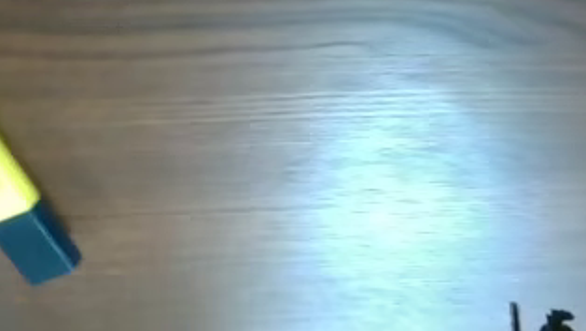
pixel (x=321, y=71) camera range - 23 centimeters
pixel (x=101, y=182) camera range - 24 centimeters
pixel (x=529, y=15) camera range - 23 centimeters
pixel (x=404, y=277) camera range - 30 centimeters
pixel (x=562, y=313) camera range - 34 centimeters
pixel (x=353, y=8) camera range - 22 centimeters
